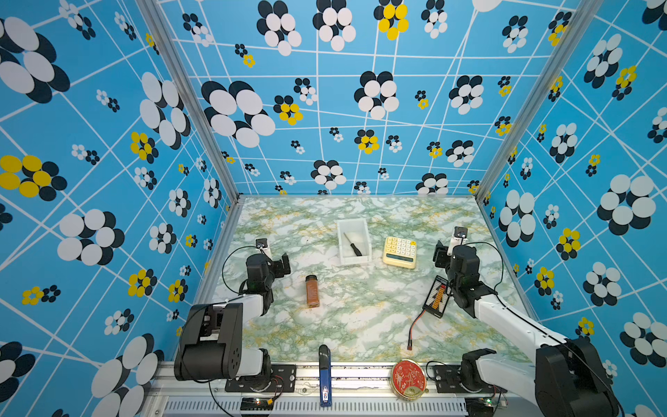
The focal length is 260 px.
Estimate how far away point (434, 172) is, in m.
1.161
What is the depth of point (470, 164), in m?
1.125
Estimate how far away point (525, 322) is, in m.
0.502
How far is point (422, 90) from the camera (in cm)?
89.4
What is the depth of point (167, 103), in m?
0.802
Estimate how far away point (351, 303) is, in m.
0.900
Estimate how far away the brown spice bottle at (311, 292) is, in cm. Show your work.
Edge pixels: (311, 274), (311, 309)
Real span ≈ 11.8 cm
Span in the image = 309 - 274 = 35 px
Depth = focal length * real span / span in the image = 260 * 11.8 / 35 = 87.7 cm
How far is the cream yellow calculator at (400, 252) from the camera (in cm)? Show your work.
Edge pixels: (398, 267), (401, 238)
Real span ≈ 12.1 cm
Span in the image = sqrt((401 - 398)^2 + (267 - 238)^2) = 29 px
Depth = focal length * real span / span in the image = 260 * 12.1 / 29 = 108.5 cm
